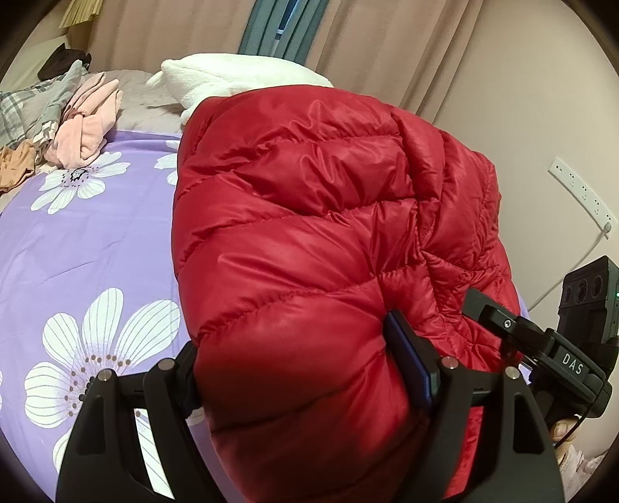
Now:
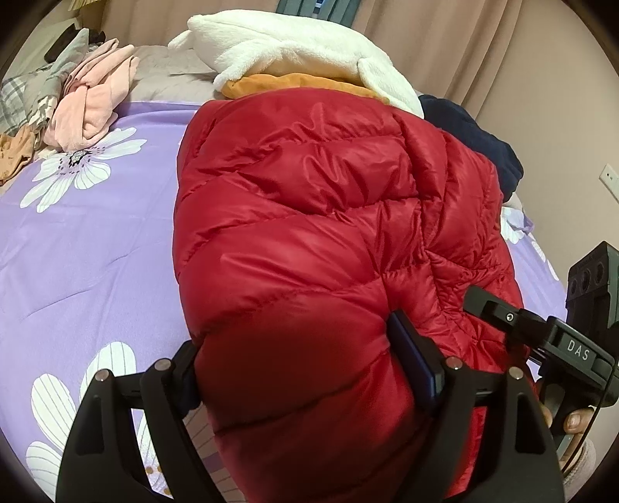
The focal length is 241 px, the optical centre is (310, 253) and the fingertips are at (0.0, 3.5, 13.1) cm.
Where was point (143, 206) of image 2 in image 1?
[129, 210]
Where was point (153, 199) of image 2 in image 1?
[136, 205]
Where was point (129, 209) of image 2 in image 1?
[120, 212]
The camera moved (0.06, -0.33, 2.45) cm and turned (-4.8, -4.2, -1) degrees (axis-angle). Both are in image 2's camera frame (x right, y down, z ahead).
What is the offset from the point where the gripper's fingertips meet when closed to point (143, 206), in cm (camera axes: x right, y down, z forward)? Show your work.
Match in image 1: (129, 210)
Lens distortion: too large to triangulate
Estimated depth ~ 20.5 cm
Right of the camera ~ -17.6 cm
Down from the camera ~ -5.0 cm
From the fingertips = (right, down, depth) - fingertips = (-17.6, -5.0, 20.5) - (0.0, 3.5, 13.1) = (-17.6, -8.5, 7.4) cm
If I closed now, would that point be between the fingertips? no
